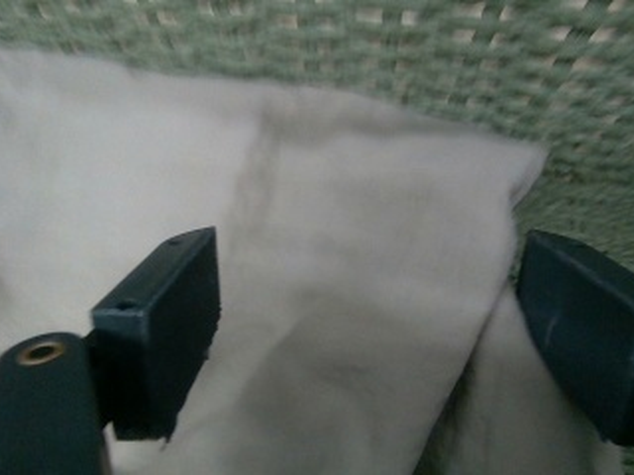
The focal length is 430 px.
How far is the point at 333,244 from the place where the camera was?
0.118 metres

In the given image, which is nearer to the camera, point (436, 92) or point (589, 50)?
point (589, 50)

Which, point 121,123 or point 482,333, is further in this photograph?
point 121,123

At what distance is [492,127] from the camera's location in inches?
5.82

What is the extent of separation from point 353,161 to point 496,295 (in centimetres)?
6.4

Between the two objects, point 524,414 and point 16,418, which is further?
point 524,414

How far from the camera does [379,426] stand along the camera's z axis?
0.092 m

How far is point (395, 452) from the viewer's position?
90 millimetres

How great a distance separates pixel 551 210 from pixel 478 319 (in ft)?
0.270

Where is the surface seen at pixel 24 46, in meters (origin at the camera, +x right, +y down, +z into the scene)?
(-0.119, -0.078, 0.177)

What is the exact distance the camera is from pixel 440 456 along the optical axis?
0.091m

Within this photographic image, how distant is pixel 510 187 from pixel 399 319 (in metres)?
0.045

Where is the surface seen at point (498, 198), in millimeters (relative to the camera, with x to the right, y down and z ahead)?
(45, -10, 106)

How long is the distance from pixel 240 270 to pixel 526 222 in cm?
10.3

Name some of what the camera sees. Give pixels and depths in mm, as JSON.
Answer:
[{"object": "cloth", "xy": [203, 179], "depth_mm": 148}]

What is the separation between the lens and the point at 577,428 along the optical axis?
80mm

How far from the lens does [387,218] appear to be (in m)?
0.114

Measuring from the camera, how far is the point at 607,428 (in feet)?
0.232
